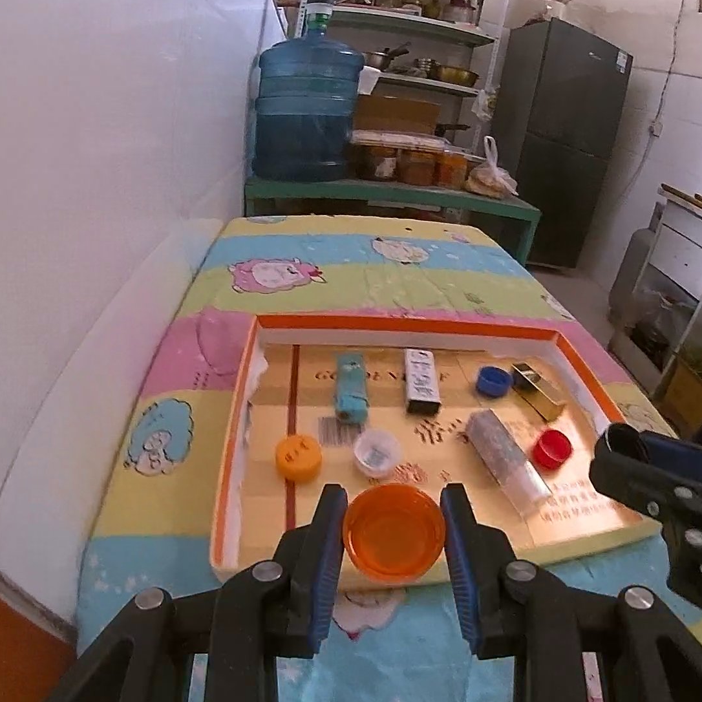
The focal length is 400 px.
Question: Sweeping your eyes across the image from right to left, which do you reach first, the orange cap located at (394,529) or the red cap located at (553,447)?
Answer: the red cap

Question: If columns are counted from the image's right edge, is the red cap located at (553,447)'s column number minus the yellow-orange cap located at (297,453)'s positive or negative?
Answer: negative

Question: Swinging the camera to the left, is the blue cap located at (495,380) lost from view later or earlier than the middle of the current shot?
Answer: earlier

Question: Should I advise someone starting from the yellow-orange cap located at (297,453) to search to the right in the image for the blue cap located at (495,380)?
Answer: yes

